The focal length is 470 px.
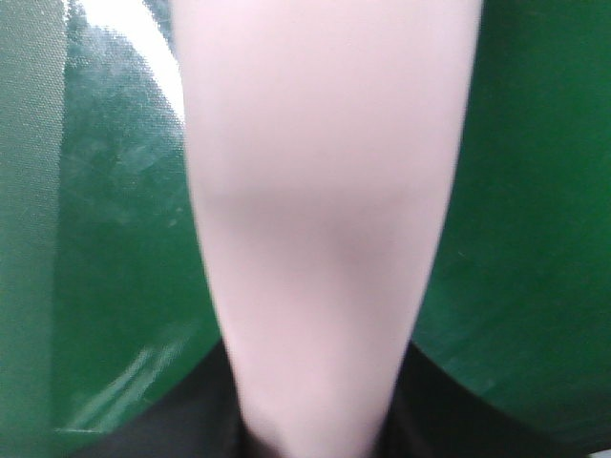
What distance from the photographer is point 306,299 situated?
73 mm

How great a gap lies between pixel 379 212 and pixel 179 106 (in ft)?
0.341

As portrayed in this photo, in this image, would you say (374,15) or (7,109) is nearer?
(374,15)

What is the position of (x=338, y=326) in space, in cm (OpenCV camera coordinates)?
(0.5, 1.8, 7.4)

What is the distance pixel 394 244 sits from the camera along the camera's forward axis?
0.075 metres

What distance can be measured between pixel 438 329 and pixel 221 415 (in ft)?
0.564

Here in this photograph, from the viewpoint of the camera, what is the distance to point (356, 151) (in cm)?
6.8

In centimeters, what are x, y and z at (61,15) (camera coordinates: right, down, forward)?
(-10.6, -8.5, 20.7)

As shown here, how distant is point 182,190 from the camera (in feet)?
0.710

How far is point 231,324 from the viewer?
0.254 ft

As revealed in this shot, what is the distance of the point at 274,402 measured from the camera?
0.078 meters

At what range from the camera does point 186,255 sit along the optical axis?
0.726 feet

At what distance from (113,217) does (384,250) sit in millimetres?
177

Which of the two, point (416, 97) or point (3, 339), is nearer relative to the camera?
point (416, 97)

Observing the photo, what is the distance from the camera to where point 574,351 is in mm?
223

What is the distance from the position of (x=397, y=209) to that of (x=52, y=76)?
19.6 cm

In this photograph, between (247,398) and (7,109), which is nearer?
(247,398)

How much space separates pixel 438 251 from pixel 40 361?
0.198 meters

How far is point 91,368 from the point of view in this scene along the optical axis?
0.233m

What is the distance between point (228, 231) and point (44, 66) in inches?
7.24

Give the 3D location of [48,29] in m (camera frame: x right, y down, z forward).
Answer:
(-0.112, -0.080, 0.208)
